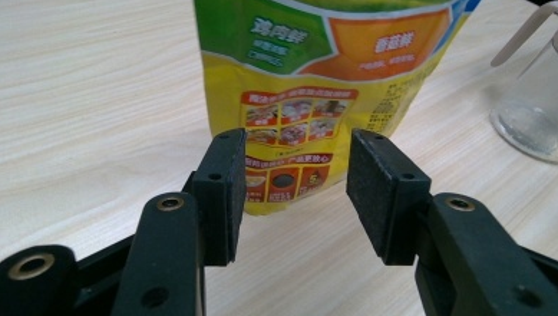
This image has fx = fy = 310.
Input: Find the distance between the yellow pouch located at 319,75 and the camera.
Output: About 4.9 inches
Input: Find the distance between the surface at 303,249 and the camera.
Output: About 7.4 inches
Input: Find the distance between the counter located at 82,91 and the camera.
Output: About 9.7 inches
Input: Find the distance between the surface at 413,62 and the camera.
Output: About 5.3 inches
